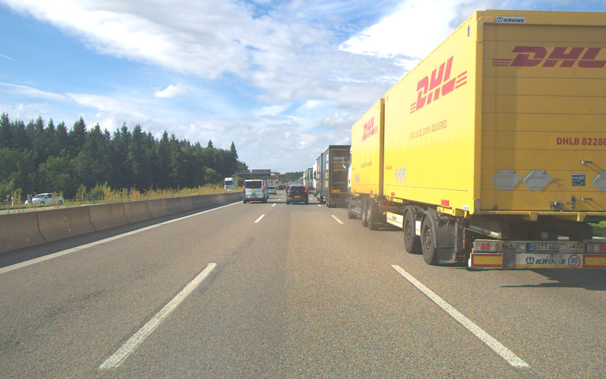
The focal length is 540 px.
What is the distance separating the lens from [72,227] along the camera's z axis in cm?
1598

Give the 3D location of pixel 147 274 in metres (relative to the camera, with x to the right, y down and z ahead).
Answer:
(-2.66, 1.39, 9.30)

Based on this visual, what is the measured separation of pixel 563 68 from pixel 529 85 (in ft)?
1.84

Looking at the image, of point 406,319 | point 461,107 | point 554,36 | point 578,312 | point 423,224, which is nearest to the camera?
point 406,319

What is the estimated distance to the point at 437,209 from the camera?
11.7 metres

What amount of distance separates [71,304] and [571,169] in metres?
7.21

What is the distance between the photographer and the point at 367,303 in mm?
7107

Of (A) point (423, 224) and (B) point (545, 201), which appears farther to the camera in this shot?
(A) point (423, 224)

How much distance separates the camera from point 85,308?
664 cm

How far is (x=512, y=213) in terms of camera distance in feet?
26.1

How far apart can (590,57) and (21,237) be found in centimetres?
1237

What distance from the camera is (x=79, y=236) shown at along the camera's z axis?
15.6m

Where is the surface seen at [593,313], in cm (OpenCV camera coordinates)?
(358, 145, 666)

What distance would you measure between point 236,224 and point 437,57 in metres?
12.2

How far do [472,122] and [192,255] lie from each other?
6.52 m

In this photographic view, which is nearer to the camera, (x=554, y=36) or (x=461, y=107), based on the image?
(x=554, y=36)

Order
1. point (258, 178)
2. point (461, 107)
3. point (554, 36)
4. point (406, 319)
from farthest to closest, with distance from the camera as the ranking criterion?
point (258, 178), point (461, 107), point (554, 36), point (406, 319)

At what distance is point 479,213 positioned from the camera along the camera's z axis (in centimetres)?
807

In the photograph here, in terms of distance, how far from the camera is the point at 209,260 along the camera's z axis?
35.6ft

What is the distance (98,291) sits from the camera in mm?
7746

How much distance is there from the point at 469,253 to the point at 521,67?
276cm

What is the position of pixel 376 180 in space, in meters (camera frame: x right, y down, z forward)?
(2.39, -0.28, 17.44)

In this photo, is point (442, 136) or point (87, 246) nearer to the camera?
point (442, 136)
